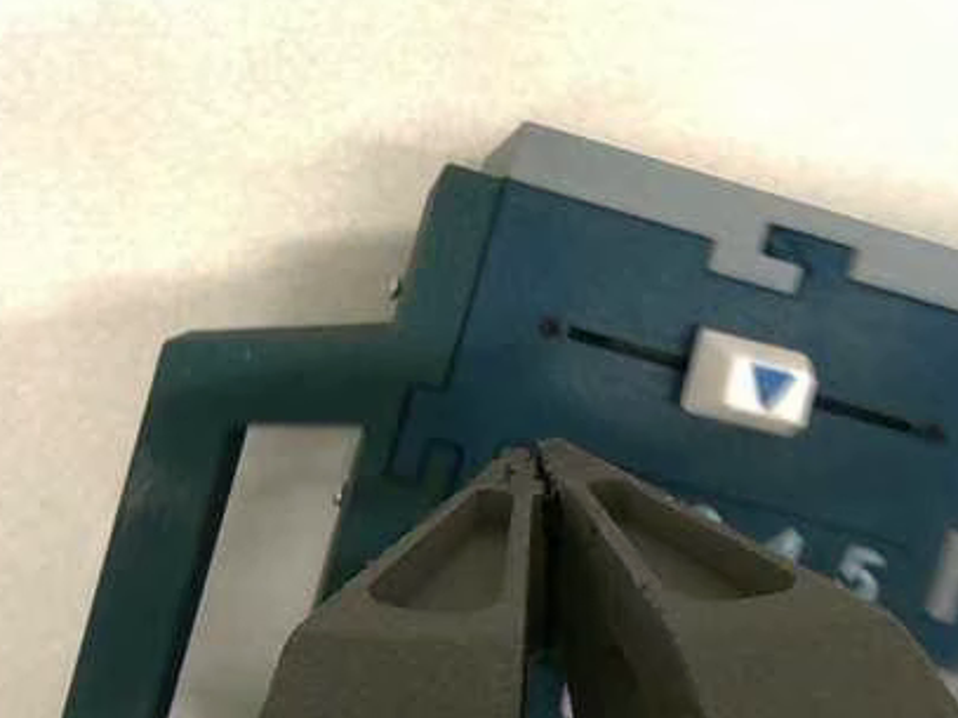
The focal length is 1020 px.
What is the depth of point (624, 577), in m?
0.093
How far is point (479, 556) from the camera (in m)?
0.100
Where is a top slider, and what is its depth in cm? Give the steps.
Position in the image: (747, 387)
Endpoints: (686, 368), (814, 400)
Span in pixels = sqrt((814 - 686)**2 + (400 - 368)**2) = 132 px
Physical span ~ 2.3 cm
Depth = focal length * physical span / span in pixels = 1020 * 2.3 / 132 = 17.8 cm
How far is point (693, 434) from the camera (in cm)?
17.4
